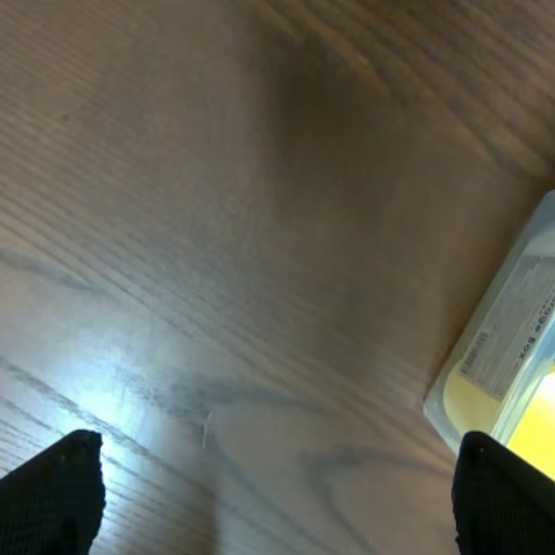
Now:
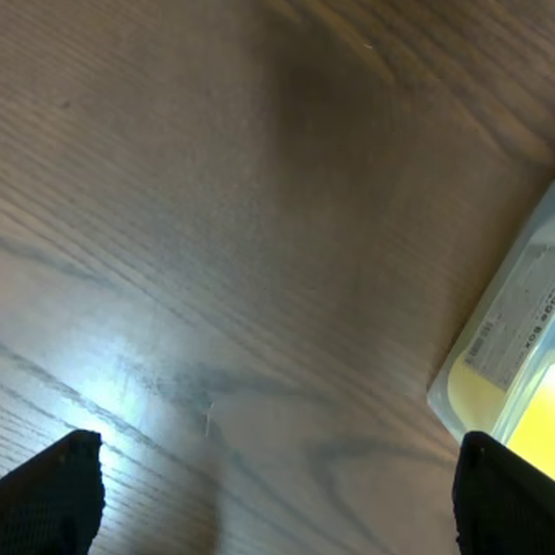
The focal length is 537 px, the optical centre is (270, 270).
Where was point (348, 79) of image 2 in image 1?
[343, 93]
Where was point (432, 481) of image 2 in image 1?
[428, 490]
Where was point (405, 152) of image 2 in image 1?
[400, 164]
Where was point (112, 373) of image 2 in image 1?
[110, 384]
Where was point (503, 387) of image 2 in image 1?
[498, 398]
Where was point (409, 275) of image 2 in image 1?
[404, 286]
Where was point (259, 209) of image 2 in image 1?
[255, 221]
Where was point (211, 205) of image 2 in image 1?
[208, 216]
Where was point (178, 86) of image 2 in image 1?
[175, 99]
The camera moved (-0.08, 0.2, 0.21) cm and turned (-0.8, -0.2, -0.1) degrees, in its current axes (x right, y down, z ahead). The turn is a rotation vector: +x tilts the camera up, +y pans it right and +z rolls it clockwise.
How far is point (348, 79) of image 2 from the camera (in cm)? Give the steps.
In image 1: (343, 93)
Lens distortion: small
With the camera's turn undone = (343, 93) rotated by (0.8, 0.2, 0.1) degrees = (346, 85)
Parallax in y = 85 - 79 = 6 px, too small to triangulate
Estimated depth ≈ 30.3 cm
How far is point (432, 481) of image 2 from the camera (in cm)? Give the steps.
In image 1: (428, 490)
Lens distortion: small
With the camera's turn undone = (428, 490) rotated by (0.8, 0.2, 0.1) degrees = (429, 482)
Parallax in x = 429 - 432 = -3 px, too small to triangulate
Estimated depth ≈ 33.8 cm
